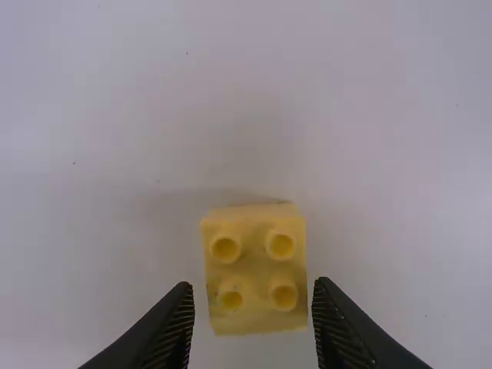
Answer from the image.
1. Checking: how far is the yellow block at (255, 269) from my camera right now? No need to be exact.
Looks like 9cm.
